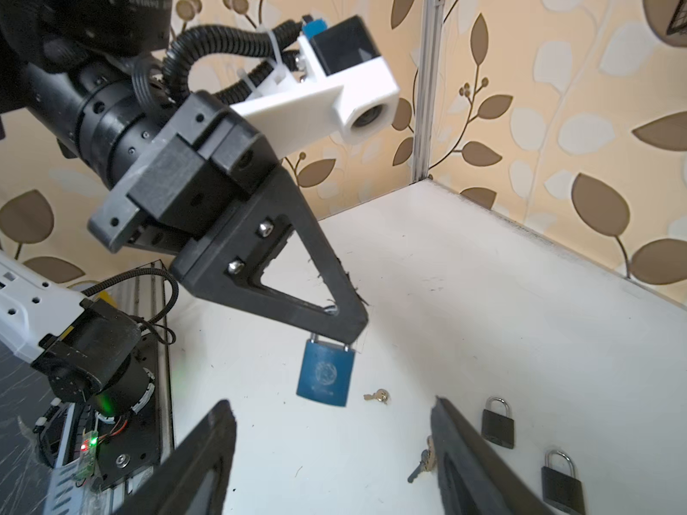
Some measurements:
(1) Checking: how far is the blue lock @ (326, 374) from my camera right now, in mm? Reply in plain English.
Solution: That's 136 mm.
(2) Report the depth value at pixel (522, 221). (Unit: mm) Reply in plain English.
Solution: Maybe 658 mm.
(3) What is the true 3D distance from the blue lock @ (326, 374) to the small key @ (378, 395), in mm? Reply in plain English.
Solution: Roughly 275 mm in a straight line.
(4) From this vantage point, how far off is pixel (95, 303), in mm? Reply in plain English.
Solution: Looks like 323 mm.
